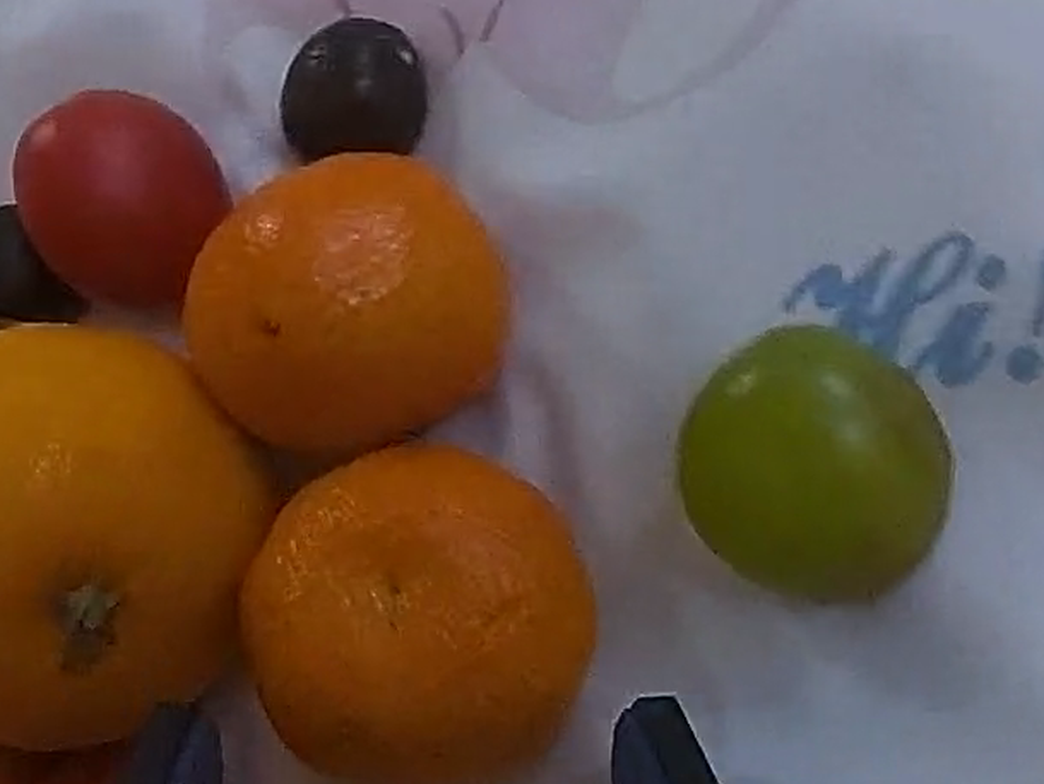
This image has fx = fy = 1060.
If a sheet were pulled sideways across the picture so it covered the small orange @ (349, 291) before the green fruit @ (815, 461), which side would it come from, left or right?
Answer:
left
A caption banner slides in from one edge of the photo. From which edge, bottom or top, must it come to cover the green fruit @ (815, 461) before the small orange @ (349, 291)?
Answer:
bottom
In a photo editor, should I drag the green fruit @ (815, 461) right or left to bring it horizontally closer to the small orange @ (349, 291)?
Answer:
left
